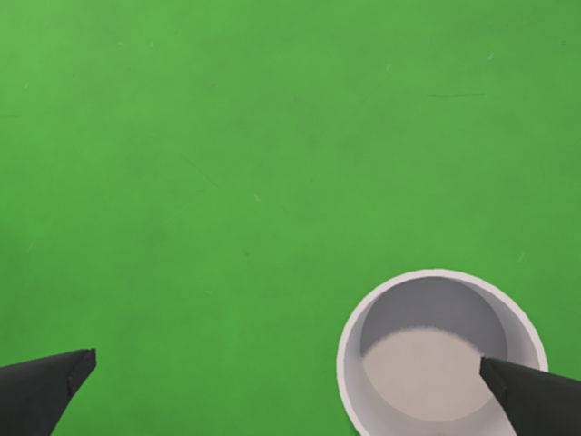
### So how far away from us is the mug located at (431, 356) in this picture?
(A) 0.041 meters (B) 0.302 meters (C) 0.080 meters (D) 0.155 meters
B

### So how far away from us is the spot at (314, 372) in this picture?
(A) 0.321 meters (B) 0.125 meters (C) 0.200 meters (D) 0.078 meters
A

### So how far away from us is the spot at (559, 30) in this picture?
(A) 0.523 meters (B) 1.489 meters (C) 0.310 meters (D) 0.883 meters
C

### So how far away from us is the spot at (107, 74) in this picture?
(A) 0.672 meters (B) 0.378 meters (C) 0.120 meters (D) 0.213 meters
B

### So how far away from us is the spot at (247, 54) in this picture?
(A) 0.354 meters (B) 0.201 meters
A

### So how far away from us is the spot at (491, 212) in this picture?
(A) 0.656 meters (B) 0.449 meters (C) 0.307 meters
C

